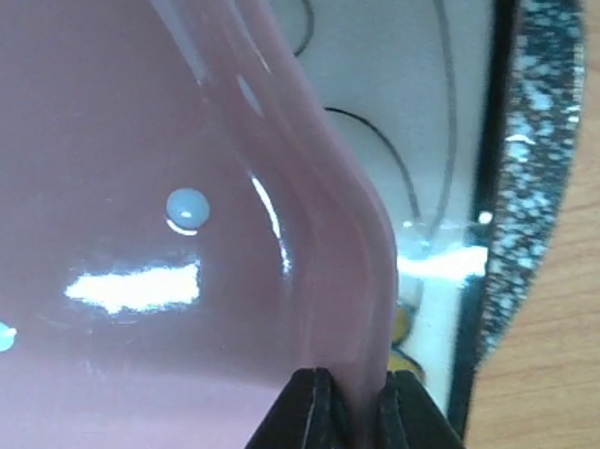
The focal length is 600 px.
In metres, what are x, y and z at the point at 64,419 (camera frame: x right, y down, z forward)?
(-0.046, 0.038, 0.123)

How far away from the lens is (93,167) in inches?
4.28

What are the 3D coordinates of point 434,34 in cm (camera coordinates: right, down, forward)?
(2.8, -4.0, 12.1)

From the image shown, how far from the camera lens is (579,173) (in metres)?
0.178

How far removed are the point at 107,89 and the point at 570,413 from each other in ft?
0.657

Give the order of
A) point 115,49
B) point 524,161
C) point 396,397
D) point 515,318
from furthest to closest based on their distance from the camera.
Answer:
point 515,318, point 524,161, point 115,49, point 396,397

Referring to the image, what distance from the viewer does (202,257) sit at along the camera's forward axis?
0.358ft

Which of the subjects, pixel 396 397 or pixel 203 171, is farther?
pixel 203 171

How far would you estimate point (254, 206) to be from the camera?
0.106m

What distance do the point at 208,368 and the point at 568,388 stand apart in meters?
0.155

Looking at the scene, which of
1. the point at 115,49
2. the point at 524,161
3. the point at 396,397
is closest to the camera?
the point at 396,397

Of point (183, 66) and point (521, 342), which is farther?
point (521, 342)

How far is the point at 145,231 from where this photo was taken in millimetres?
110

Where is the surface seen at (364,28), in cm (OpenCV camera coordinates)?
(1.3, -4.1, 12.2)

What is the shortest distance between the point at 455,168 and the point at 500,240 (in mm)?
44

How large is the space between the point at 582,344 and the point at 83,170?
177 millimetres

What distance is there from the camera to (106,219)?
0.111 meters

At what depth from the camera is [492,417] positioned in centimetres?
21.7

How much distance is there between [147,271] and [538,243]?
0.350 ft

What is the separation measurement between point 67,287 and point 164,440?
36 mm

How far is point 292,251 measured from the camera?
0.354ft

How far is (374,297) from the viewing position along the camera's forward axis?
9.3 cm

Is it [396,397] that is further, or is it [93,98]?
[93,98]
